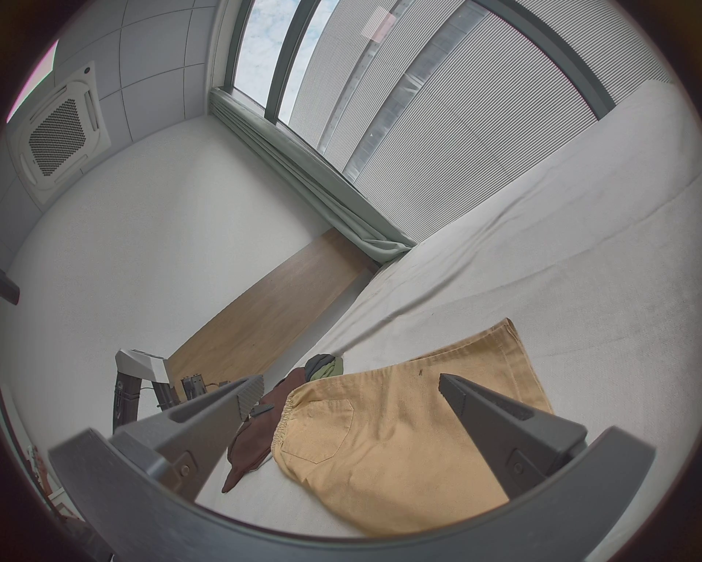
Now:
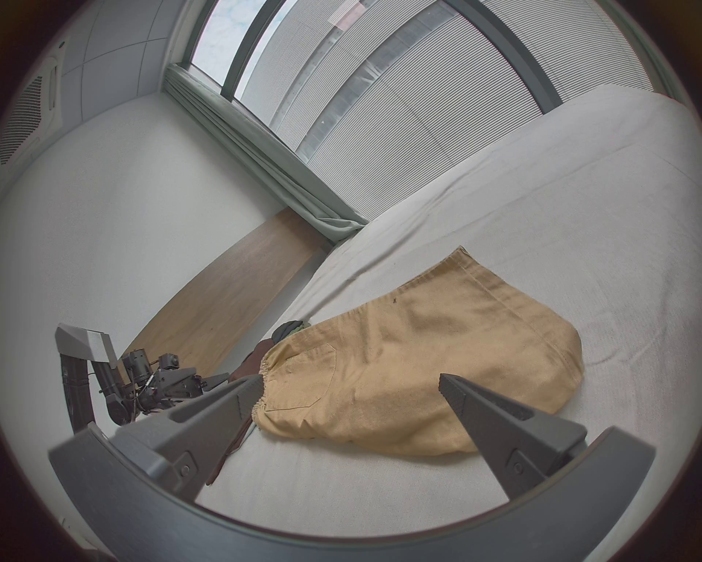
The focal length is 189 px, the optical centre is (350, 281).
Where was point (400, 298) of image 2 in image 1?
[427, 371]
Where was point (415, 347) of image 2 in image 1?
[424, 444]
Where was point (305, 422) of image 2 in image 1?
[306, 480]
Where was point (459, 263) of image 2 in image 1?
[500, 344]
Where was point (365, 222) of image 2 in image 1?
[412, 244]
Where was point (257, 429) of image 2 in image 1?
[273, 460]
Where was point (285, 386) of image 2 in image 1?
[302, 430]
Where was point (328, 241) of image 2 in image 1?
[374, 262]
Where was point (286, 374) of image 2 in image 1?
[307, 417]
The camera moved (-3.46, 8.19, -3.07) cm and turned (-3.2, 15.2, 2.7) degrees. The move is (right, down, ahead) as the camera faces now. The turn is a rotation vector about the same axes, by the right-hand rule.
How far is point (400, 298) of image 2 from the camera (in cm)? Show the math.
In image 1: (427, 371)
Lens distortion: too large to triangulate
Depth by eye ≈ 30.4 cm
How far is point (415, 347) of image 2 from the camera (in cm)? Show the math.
In image 1: (424, 444)
Lens distortion: too large to triangulate
Depth by eye ≈ 20.8 cm
